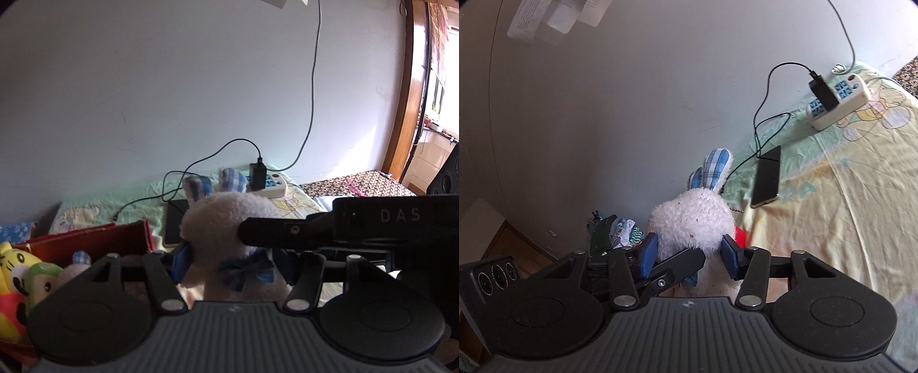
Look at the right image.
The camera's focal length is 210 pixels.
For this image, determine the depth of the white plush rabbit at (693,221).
0.137 meters.
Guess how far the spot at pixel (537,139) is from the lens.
0.893 meters.
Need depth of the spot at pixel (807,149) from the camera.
0.421 meters.
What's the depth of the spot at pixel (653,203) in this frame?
1.015 meters.
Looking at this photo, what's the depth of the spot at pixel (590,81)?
0.639 meters.
